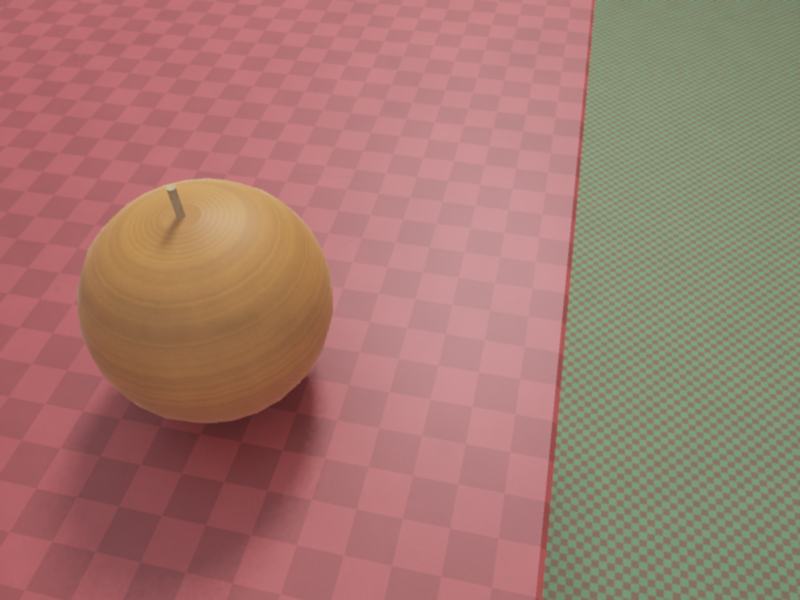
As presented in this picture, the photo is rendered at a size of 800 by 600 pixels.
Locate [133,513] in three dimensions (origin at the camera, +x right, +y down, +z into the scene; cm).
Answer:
(-8.0, 6.4, 20.7)

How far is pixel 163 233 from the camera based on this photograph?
18.6 cm

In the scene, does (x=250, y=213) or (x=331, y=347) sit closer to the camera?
(x=250, y=213)

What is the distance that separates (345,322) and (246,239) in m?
0.073

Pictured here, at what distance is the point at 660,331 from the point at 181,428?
3.901ft

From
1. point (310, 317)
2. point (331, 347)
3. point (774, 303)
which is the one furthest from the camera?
point (774, 303)

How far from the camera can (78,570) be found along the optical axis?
19.7 centimetres

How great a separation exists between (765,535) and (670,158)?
2.954ft

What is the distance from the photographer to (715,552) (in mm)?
1010

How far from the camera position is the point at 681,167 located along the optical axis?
5.210 feet

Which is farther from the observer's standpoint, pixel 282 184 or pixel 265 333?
pixel 282 184

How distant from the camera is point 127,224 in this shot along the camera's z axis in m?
0.191

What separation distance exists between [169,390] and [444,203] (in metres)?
0.150

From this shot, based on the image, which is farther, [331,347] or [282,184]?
[282,184]

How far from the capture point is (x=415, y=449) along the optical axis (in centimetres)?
21.9

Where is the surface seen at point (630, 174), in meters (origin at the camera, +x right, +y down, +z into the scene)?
(0.525, -0.286, 1.577)

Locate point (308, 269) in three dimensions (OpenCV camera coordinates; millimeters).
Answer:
(-26, -9, 199)

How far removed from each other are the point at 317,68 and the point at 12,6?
211 mm

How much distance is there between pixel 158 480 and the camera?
21.4 cm

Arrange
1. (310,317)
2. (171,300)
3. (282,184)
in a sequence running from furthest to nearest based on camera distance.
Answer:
1. (282,184)
2. (310,317)
3. (171,300)

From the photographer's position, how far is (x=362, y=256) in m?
0.276

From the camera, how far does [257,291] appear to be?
18.5 centimetres

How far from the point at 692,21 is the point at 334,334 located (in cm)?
214.6
